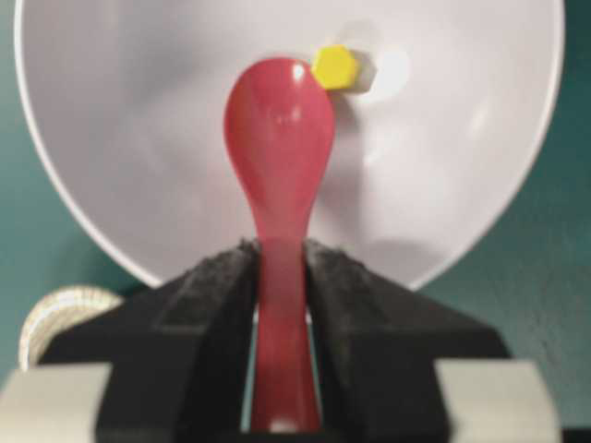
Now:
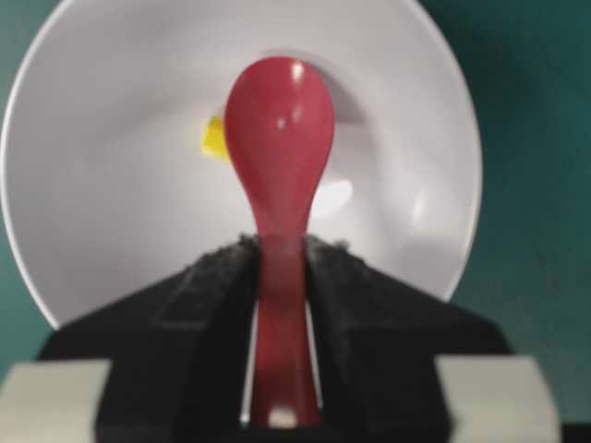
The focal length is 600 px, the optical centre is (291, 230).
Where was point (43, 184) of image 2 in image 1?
[62, 50]
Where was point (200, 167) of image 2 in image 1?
[233, 47]
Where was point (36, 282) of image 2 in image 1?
[52, 159]
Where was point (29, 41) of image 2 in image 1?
out of view
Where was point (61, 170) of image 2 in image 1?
[81, 37]
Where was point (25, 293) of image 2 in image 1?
[40, 174]
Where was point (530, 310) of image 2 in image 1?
[576, 228]
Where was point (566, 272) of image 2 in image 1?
out of view
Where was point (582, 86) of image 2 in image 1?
out of view
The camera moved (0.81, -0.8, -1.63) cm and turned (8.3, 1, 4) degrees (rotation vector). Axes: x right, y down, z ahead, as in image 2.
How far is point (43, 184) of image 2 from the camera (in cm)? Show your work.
Same point in image 1: (62, 50)
Lens distortion: small
Without the rotation = (62, 50) rotated by (-8.3, -1, -4) degrees = (48, 157)
Disparity in y = 157 - 184 = -27 px
Pixels from centre = 157 - 230 = -73 px
Depth = (focal length · move down - pixels from centre · move ahead) / disparity = (600 · (-0.8) - (-73) · (-1.63)) / (-27) = (-480 - 118.99) / (-27) = -598.99 / (-27) = 22.2 cm
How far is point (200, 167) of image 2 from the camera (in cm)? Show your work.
Same point in image 1: (233, 47)
Lens distortion: small
Without the rotation = (233, 47) rotated by (-8.3, -1, -4) degrees = (215, 143)
Disparity in y = 143 - 167 = -24 px
Pixels from centre = 143 - 230 = -87 px
Depth = (focal length · move down - pixels from centre · move ahead) / disparity = (600 · (-0.8) - (-87) · (-1.63)) / (-24) = (-480 - 141.81) / (-24) = -621.81 / (-24) = 25.9 cm
